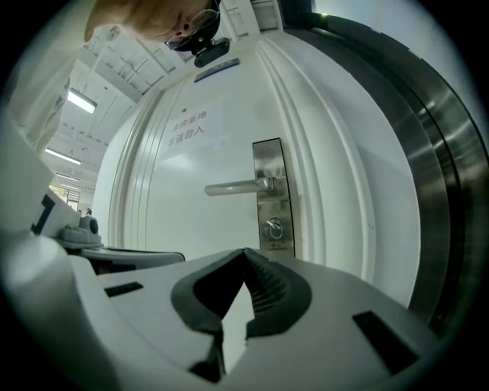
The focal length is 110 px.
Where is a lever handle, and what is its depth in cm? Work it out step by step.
Pixel: (237, 186)
Edges: (204, 190), (277, 183)
Size in the image = sqrt((277 - 204)**2 + (190 - 183)**2) = 73 px
Real size ~ 13.3 cm
Distance = focal length * real size / size in the image = 110 * 13.3 / 73 = 20.0 cm
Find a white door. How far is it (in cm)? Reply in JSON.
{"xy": [191, 222], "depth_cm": 29.7}
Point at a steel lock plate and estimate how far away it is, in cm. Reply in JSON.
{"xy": [267, 156], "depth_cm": 25.7}
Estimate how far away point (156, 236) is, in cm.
33.8
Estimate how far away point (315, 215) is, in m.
0.176
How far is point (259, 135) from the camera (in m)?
0.283
